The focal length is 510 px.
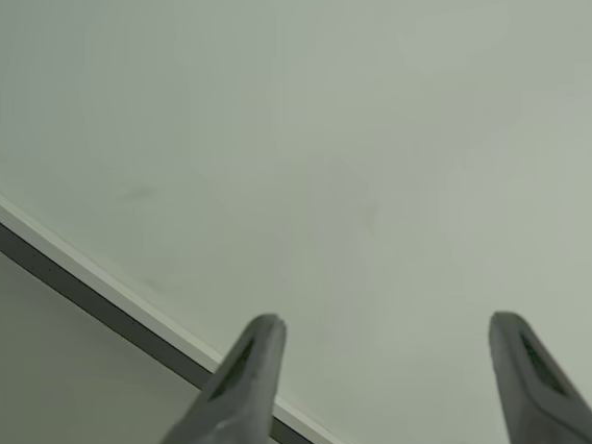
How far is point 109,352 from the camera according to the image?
27.20 inches

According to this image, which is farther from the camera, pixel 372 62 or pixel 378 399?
pixel 378 399

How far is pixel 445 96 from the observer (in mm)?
518

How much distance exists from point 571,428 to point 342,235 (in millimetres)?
537

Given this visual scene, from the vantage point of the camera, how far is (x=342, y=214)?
59.1 centimetres

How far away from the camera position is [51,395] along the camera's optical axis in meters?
0.602

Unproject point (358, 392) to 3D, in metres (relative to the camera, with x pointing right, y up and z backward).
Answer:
(0.087, -0.243, -0.699)

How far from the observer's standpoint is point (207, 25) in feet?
1.765

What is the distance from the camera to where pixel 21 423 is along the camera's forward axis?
1.831ft

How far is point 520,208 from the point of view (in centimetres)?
54.8

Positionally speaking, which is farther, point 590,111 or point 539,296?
point 539,296

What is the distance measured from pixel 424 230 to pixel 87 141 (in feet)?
1.278

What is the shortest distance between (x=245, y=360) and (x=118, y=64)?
21.12 inches

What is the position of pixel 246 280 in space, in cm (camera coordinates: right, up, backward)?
(-6.1, -7.5, -65.2)

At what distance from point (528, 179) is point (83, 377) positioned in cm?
57.5

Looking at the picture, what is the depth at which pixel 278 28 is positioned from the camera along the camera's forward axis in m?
0.526

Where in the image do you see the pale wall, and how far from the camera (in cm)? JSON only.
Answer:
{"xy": [540, 99], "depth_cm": 50.0}

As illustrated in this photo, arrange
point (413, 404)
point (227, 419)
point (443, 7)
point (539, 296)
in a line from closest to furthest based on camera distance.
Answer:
point (227, 419)
point (443, 7)
point (539, 296)
point (413, 404)
